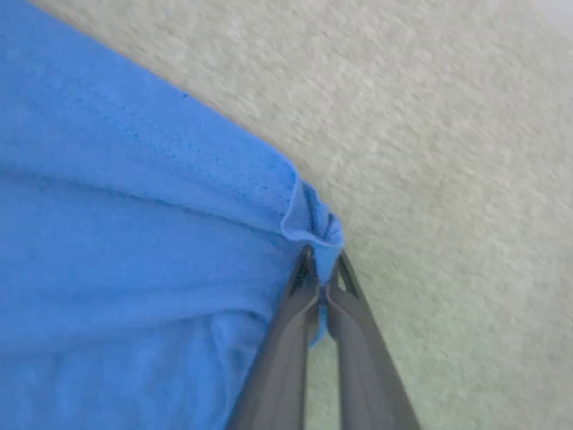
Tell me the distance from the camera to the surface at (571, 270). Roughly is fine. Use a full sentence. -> Relative to the camera, the surface at (571, 270) sits at a depth of 5 inches.
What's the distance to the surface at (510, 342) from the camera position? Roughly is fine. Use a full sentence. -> By my estimate, the surface at (510, 342) is 5 inches from the camera.
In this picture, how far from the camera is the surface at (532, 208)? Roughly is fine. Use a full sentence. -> From the lens, the surface at (532, 208) is about 5 inches away.
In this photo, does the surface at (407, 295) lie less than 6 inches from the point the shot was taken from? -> yes
